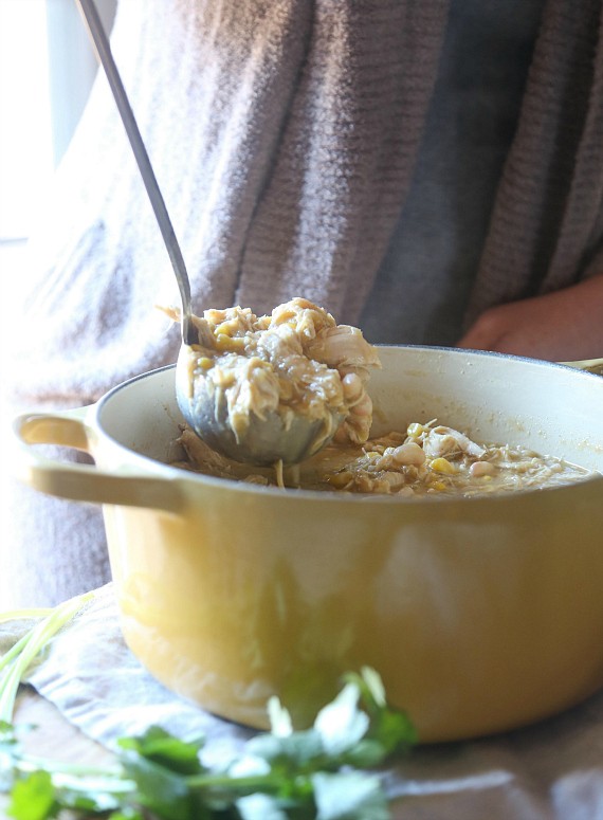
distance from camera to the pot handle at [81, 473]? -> approx. 67 cm
